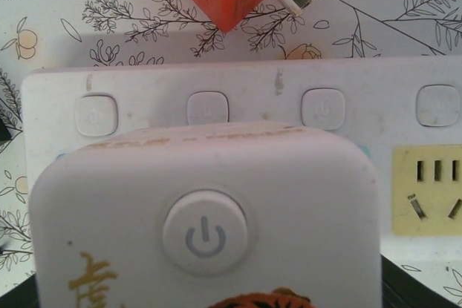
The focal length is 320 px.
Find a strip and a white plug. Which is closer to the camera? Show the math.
Strip: pixel (269, 83), depth ≈ 11.5 cm
White plug: pixel (205, 199), depth ≈ 4.7 cm
Comparison: 4.7 < 11.5
Closer: white plug
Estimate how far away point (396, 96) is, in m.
0.11
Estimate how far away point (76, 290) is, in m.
0.05
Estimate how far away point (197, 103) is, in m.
0.12
